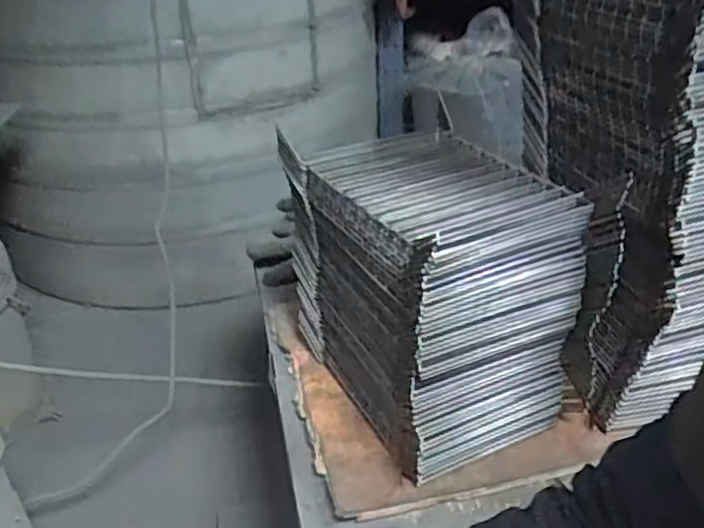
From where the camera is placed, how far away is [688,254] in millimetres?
641

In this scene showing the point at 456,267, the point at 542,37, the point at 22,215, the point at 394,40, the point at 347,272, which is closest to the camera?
the point at 456,267

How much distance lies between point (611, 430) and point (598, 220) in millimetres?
243

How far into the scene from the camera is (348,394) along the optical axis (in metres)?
0.786

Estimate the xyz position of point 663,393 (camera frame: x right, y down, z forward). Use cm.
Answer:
(33.9, 14.1, 72.6)

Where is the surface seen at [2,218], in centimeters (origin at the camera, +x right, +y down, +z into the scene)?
(-85.6, -11.2, 168.6)

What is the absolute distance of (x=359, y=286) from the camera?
67.3cm

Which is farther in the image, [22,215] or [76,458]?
[22,215]

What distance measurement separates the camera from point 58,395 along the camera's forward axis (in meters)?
1.373

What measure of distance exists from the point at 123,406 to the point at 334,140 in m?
1.005

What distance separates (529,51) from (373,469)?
557mm

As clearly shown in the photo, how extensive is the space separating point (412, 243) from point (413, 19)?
6.463 feet

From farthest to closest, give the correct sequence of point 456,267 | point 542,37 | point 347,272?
point 542,37 → point 347,272 → point 456,267

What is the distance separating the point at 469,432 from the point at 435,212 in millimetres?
234

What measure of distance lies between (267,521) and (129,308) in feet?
2.640

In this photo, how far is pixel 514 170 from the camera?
2.296ft

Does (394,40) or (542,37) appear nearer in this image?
(542,37)

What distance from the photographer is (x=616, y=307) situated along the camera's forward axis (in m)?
0.728

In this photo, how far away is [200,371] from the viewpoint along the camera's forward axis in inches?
73.14

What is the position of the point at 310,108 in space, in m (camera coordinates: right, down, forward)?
(-0.105, -0.398, 1.741)

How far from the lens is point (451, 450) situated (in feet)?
2.251

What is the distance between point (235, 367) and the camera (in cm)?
191.3

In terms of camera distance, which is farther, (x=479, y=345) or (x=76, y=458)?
(x=76, y=458)
